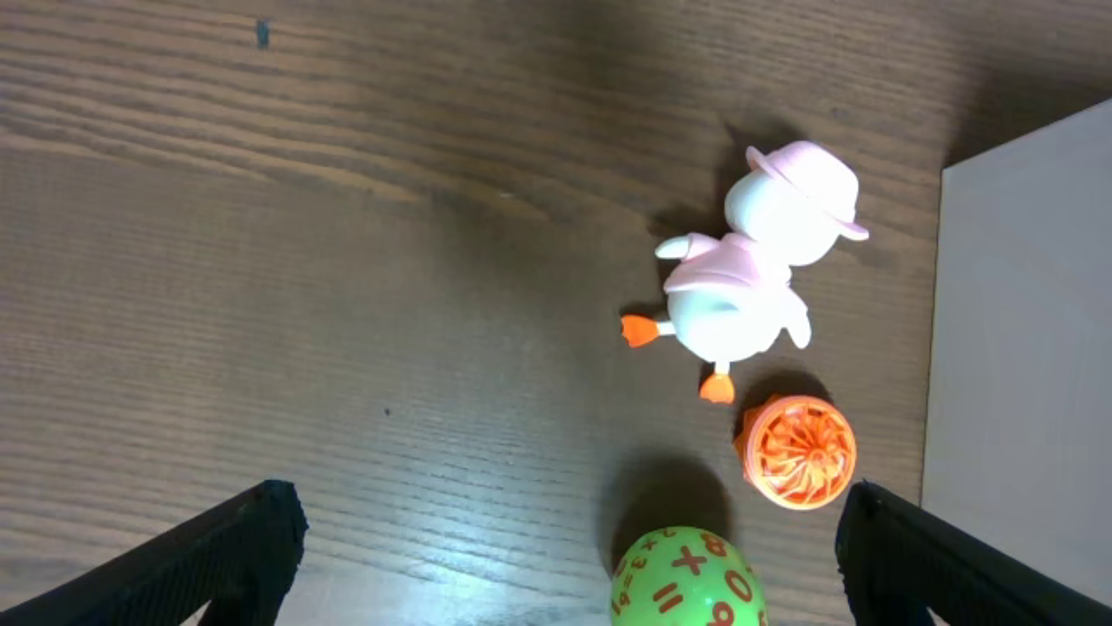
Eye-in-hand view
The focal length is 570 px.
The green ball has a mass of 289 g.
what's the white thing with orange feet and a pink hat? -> a toy duck
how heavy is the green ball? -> 289 g
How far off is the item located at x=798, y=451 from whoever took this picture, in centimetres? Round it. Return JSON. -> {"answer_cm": 26}
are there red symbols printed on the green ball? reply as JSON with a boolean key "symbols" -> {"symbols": true}
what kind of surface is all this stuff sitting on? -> dark brown wood-grain surface
